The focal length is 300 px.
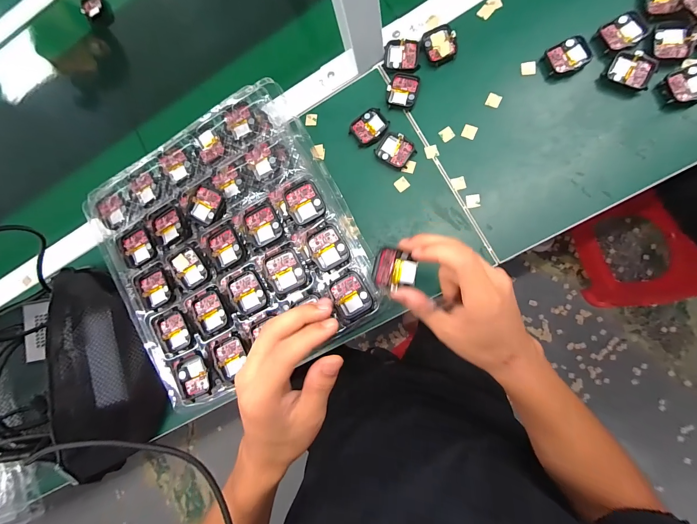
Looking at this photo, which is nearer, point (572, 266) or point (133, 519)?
point (572, 266)

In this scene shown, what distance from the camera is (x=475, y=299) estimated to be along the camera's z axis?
0.748 ft

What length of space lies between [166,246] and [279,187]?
0.483ft

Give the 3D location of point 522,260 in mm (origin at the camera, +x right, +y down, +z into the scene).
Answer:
(605, -6, 1040)

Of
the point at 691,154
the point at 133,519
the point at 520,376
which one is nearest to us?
the point at 520,376

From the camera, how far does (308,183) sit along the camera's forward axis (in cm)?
32.5

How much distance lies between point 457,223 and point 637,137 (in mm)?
219

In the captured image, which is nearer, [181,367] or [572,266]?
[181,367]

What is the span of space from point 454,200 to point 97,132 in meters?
1.33

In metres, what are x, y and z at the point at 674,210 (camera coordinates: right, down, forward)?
(0.637, -0.100, 0.587)

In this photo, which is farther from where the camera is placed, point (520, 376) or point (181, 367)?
point (181, 367)

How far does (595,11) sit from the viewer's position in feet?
1.14

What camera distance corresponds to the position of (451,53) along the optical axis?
0.37 metres

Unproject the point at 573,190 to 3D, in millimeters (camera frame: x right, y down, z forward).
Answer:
(260, -82, 347)

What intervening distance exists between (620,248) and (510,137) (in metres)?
0.96

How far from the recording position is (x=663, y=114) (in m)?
0.34

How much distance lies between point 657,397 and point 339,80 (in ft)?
4.29

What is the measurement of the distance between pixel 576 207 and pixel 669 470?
3.665 ft

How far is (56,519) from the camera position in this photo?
1.16 metres

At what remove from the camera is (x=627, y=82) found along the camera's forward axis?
335mm

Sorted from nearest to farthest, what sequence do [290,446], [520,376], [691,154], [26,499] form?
[290,446] < [520,376] < [691,154] < [26,499]

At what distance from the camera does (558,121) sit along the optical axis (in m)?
0.35

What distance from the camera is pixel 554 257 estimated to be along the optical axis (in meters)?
1.01
